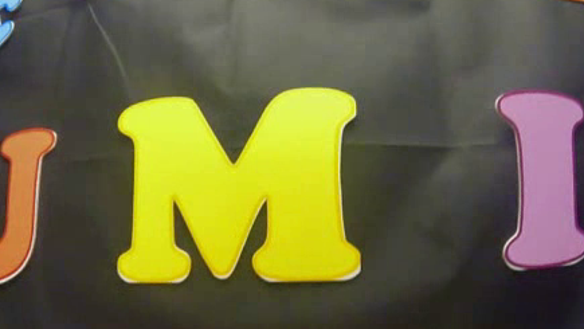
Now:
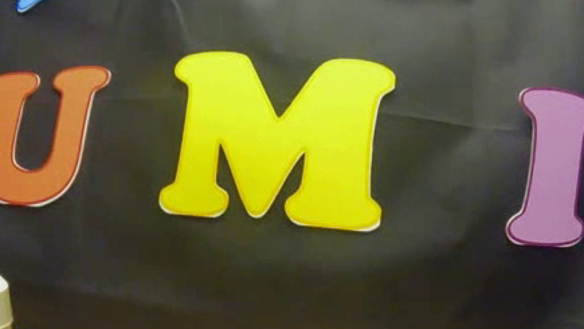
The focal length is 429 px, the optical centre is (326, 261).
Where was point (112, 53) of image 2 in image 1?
[55, 111]
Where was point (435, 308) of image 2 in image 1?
out of view
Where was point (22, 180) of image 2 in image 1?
out of view
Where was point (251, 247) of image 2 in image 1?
[224, 311]
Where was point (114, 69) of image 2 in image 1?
[59, 129]
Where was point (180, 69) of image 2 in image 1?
[123, 122]
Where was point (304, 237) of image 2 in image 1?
[279, 293]
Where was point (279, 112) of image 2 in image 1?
[233, 157]
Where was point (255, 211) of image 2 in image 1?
[221, 271]
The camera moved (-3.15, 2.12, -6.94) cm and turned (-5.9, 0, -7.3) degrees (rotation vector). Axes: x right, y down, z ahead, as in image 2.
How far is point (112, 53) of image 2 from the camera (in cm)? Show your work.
Same point in image 1: (55, 111)
Lens distortion: too large to triangulate
Estimated depth ≈ 61.1 cm
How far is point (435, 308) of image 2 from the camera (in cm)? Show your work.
Same point in image 1: out of view, so can't triangulate
Estimated depth ≈ 70.0 cm
